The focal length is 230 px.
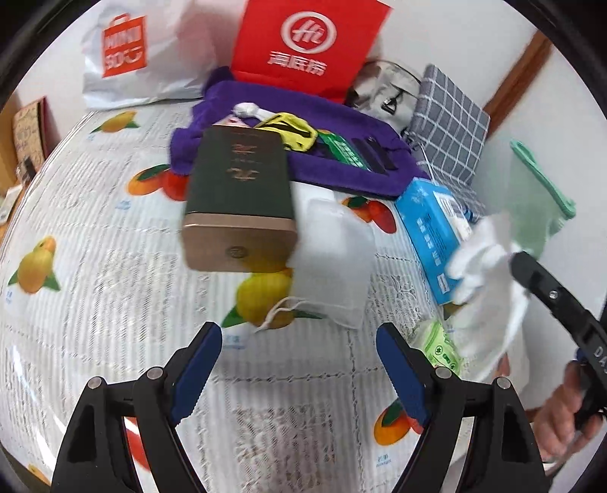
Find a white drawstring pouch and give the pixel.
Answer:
(330, 258)

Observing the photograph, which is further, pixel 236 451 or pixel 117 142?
pixel 117 142

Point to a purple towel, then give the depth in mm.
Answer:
(340,167), 250 mm

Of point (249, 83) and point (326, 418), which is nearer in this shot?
point (326, 418)

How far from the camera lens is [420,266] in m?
0.273

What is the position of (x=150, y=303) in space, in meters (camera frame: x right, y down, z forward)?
(-0.116, 0.031, 0.152)

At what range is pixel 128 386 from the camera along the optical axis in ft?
0.197

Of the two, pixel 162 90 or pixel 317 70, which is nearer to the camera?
pixel 162 90

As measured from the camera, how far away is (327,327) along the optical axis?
193mm

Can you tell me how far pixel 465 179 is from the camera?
17.96 inches

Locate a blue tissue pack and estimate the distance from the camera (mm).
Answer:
(429, 228), 253 mm

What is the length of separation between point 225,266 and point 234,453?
0.479 ft

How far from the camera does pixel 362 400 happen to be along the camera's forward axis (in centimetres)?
17.0

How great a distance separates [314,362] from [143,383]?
0.451ft

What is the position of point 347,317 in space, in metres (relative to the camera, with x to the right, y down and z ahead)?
(0.043, 0.049, 0.203)

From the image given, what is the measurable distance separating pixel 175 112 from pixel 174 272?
27.1 cm

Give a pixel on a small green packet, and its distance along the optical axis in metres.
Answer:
(436, 341), 0.187 metres

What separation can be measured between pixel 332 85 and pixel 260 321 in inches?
16.34

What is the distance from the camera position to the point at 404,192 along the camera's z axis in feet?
0.931

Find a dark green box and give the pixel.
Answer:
(239,182)

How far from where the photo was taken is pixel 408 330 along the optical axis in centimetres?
21.8

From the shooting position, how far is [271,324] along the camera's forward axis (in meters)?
0.179

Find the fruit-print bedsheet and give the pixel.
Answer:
[95,288]
